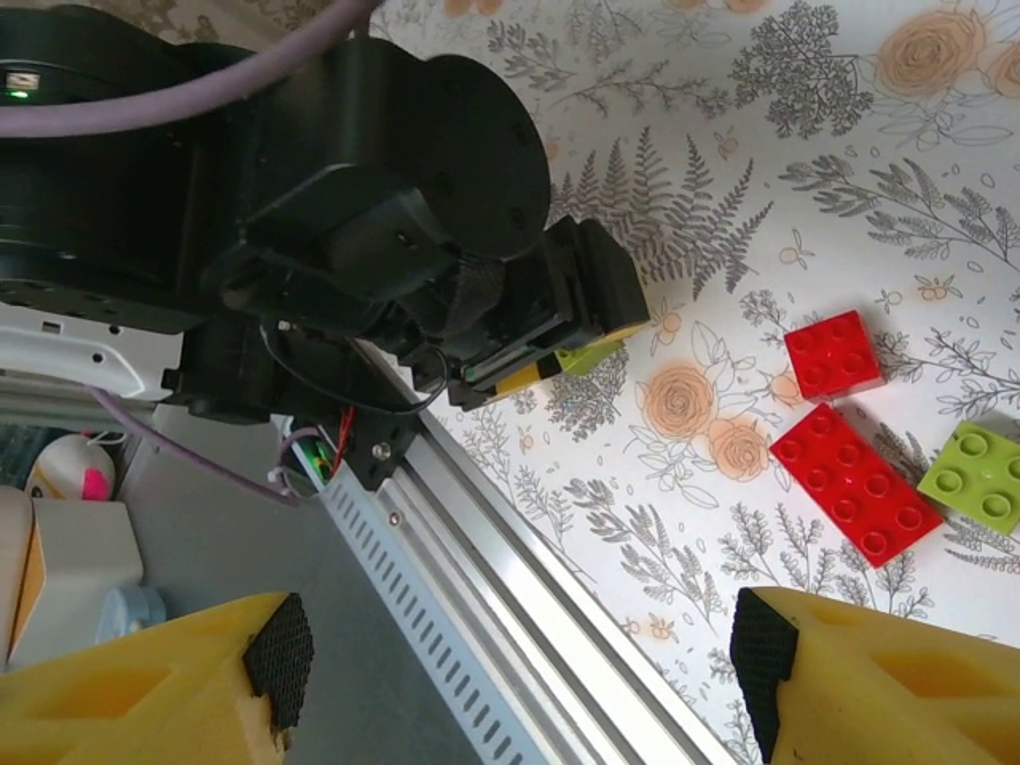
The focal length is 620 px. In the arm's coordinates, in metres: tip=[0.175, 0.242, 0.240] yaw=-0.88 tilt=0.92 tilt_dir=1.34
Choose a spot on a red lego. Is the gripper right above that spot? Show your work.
Red lego: at (883, 517)
Where the gripper would land: (849, 562)
Gap right in the image ~ 0.019 m
Gap up in the image ~ 0.018 m
Image right, in the arm's axes = (cos(yaw), sin(yaw)) = (cos(-0.88), sin(-0.88)) = (0.637, -0.771)
Image up, in the arm's axes = (-sin(yaw), cos(yaw)) = (0.771, 0.637)
Move = gap right * image right + gap up * image up = 0.019 * (0.637, -0.771) + 0.018 * (0.771, 0.637) = (0.026, -0.003) m
New position = tip + move = (0.175, 0.242) + (0.026, -0.003) = (0.201, 0.239) m
Length of the move = sqrt(0.026**2 + (-0.003)**2) = 0.026 m
Lined up (within 0.02 m)? 0.026 >= 0.02, so no
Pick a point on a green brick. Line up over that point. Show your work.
Green brick: at (976, 470)
Where the gripper would land: (849, 562)
Gap right in the image ~ 0.051 m
Gap up in the image ~ 0.033 m
Image right, in the arm's axes = (cos(yaw), sin(yaw)) = (cos(-0.88), sin(-0.88)) = (0.637, -0.771)
Image up, in the arm's axes = (-sin(yaw), cos(yaw)) = (0.771, 0.637)
Move = gap right * image right + gap up * image up = 0.051 * (0.637, -0.771) + 0.033 * (0.771, 0.637) = (0.058, -0.018) m
New position = tip + move = (0.175, 0.242) + (0.058, -0.018) = (0.233, 0.224) m
Length of the move = sqrt(0.058**2 + (-0.018)**2) = 0.061 m
Lined up before the move (within 0.02 m)? 0.061 >= 0.02, so no
